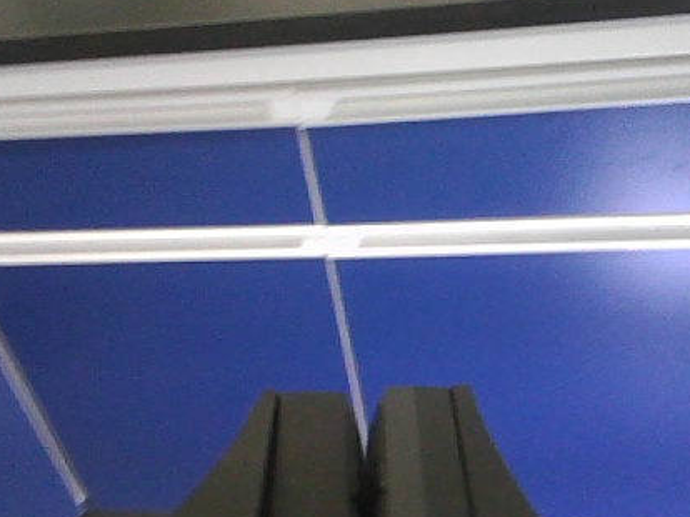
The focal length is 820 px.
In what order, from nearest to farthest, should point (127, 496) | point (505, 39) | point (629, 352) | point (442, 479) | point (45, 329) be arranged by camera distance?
point (442, 479), point (505, 39), point (629, 352), point (45, 329), point (127, 496)

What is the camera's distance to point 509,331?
0.817 metres

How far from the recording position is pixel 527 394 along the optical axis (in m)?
0.871

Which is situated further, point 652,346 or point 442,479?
point 652,346

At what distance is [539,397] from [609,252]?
20.6 cm

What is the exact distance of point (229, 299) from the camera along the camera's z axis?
848 millimetres

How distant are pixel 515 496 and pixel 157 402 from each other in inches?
36.41

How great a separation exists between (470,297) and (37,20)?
45.6cm

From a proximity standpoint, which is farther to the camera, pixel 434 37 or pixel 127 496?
pixel 127 496

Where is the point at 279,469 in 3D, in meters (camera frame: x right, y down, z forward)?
(-0.008, 0.026, 0.101)

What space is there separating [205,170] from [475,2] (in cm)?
29.6

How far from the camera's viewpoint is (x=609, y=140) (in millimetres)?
667

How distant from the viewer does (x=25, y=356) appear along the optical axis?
0.952m

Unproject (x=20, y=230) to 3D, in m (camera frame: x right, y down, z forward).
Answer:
(-0.323, -0.028, 0.833)

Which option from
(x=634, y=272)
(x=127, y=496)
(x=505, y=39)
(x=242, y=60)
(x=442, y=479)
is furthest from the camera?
(x=127, y=496)

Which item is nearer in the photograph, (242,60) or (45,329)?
(242,60)

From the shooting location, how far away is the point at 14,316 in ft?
2.991

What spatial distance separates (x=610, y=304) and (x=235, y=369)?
1.330ft

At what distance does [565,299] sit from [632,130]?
7.40 inches

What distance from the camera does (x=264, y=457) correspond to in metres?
0.100

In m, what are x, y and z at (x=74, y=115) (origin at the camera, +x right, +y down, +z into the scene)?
(-0.238, -0.125, 0.730)

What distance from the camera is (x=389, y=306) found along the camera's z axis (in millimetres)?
820

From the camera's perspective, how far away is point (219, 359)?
91.1cm
